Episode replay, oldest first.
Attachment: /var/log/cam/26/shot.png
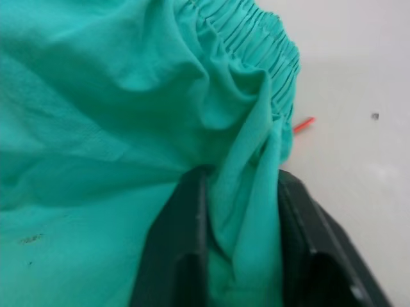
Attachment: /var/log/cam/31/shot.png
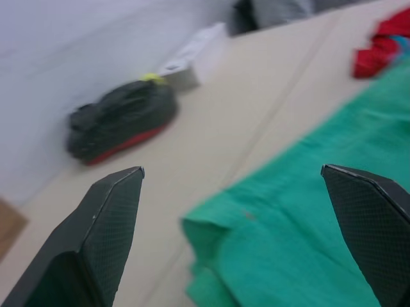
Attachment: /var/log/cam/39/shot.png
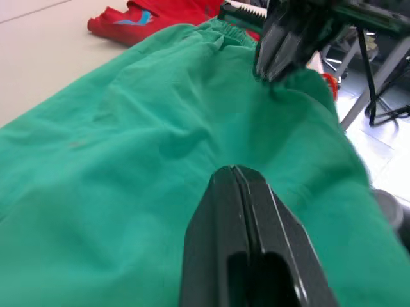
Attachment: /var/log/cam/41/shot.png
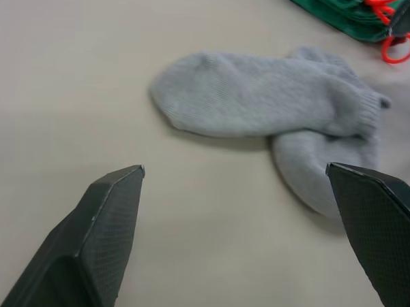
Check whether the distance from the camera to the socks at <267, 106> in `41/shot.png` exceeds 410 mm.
Nope

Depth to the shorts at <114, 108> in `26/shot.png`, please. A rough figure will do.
82 mm

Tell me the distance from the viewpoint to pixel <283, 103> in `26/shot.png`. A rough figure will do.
91 mm

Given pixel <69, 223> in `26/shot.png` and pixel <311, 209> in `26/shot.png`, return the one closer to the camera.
Pixel <311, 209> in `26/shot.png`

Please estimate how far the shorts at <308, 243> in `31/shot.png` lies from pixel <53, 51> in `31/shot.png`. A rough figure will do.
572 mm

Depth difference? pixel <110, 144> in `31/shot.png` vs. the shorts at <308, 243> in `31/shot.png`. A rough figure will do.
296 mm

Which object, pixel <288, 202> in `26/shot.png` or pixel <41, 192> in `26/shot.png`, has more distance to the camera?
Pixel <41, 192> in `26/shot.png`

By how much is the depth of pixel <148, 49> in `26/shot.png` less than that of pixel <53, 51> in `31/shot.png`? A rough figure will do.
427 mm

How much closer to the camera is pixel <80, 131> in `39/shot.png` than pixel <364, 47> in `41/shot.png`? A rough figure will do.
178 mm

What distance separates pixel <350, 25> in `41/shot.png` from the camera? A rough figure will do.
323 mm

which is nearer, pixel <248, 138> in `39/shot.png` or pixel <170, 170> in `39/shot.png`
Pixel <170, 170> in `39/shot.png`

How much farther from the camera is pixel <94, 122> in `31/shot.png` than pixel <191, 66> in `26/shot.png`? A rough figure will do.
391 mm

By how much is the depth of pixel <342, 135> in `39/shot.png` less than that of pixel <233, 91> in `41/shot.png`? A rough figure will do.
35 mm

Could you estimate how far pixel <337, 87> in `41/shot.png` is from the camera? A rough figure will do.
184 mm

